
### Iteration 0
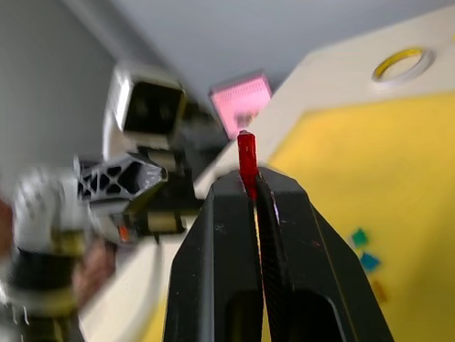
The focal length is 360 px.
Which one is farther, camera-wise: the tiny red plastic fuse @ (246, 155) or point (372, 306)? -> the tiny red plastic fuse @ (246, 155)

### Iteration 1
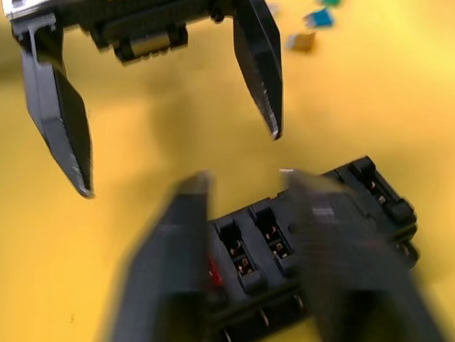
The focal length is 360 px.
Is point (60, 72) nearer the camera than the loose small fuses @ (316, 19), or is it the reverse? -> point (60, 72)
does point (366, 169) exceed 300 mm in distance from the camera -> no
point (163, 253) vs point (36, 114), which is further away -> point (36, 114)
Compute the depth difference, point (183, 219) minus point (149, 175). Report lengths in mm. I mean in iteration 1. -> around -108 mm

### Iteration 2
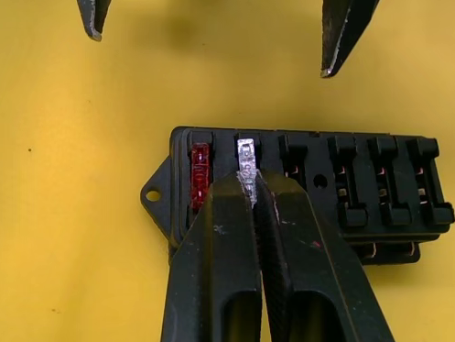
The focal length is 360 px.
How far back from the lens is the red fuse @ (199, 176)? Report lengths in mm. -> around 113 mm
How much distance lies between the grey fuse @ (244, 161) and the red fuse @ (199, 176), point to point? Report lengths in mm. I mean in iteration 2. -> around 15 mm
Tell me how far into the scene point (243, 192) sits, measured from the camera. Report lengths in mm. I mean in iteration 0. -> around 77 mm
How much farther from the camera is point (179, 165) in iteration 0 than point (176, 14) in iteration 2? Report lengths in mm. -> 82 mm
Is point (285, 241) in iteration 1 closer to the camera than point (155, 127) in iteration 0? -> yes
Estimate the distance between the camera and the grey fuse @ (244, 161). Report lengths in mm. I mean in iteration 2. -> around 110 mm
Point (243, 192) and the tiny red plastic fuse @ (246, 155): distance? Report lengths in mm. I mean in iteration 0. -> around 17 mm
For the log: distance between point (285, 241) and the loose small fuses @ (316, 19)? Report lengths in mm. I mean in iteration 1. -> around 185 mm
